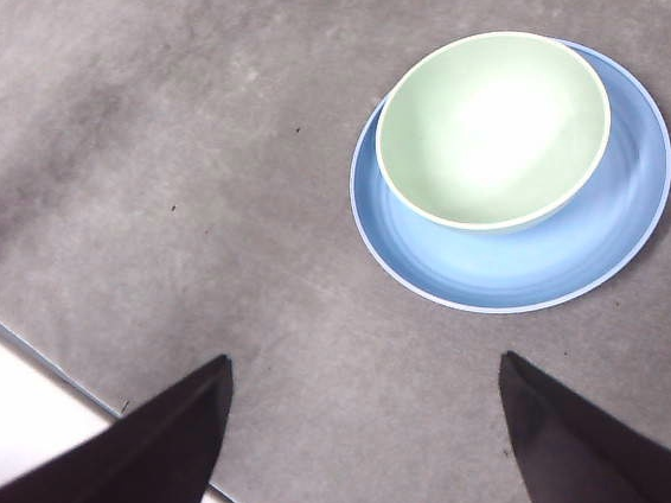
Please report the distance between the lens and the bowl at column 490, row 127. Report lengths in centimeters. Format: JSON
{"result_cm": 38.7}

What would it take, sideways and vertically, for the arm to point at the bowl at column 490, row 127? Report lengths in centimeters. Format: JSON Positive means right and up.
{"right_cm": 9.0, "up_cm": 1.0}

